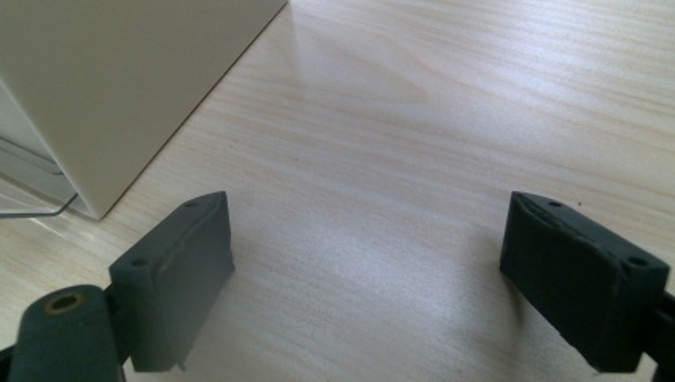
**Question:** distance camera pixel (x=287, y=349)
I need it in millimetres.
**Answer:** 91 mm

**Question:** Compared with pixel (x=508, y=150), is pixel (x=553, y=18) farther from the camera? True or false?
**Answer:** true

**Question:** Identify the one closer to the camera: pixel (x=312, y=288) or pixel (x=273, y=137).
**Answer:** pixel (x=312, y=288)

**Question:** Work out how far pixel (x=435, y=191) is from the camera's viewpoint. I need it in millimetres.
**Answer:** 114 mm

